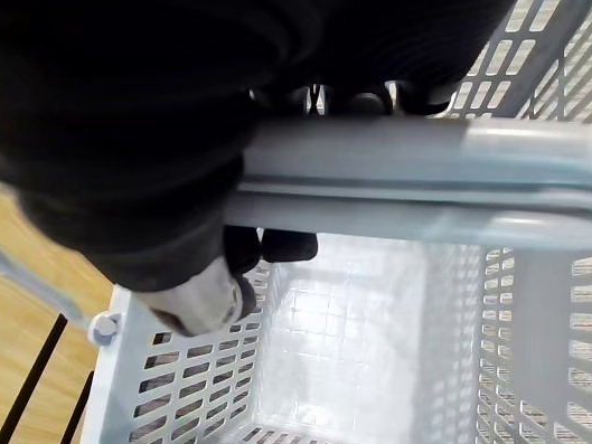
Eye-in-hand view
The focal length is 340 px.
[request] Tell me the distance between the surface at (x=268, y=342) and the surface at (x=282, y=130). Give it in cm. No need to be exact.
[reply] About 30 centimetres apart.
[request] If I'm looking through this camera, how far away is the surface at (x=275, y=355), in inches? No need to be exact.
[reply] 13 inches.
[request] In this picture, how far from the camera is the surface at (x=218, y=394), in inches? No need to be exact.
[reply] I'd estimate 10 inches.
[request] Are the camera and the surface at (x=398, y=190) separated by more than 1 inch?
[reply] yes
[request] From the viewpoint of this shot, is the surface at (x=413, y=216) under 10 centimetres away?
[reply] yes
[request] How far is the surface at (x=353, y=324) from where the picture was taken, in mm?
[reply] I'd estimate 320 millimetres.
